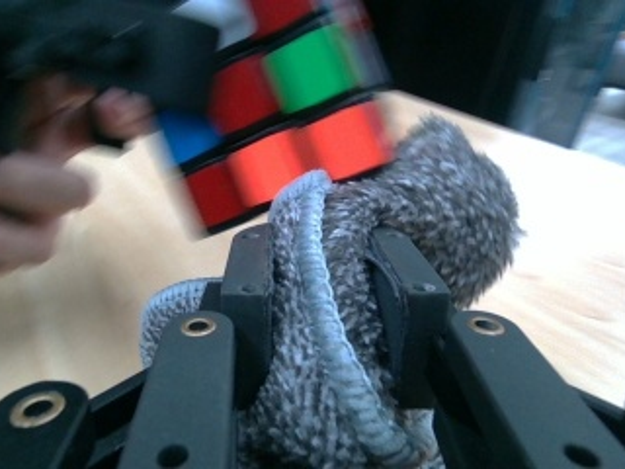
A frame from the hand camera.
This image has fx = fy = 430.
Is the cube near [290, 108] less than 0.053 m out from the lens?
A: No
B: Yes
A
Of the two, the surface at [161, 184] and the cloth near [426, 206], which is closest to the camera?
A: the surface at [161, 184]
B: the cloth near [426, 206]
B
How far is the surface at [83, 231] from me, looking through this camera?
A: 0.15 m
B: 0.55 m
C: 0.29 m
C
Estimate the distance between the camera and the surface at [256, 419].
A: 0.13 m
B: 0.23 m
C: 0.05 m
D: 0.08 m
D
